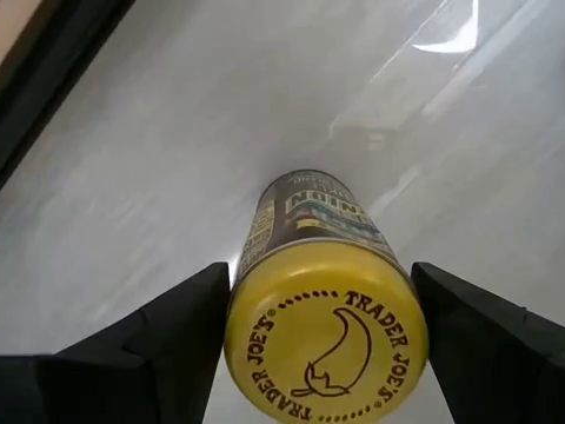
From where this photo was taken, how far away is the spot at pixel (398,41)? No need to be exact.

I'd say 17 cm.

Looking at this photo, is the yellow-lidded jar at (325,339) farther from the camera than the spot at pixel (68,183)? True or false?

false

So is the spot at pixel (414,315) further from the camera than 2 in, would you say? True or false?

true

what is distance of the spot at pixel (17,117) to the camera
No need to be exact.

Looks like 17 cm.

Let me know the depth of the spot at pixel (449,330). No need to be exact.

The spot at pixel (449,330) sits about 8 cm away.

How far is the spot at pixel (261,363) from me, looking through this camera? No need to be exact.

Close to 9 cm.

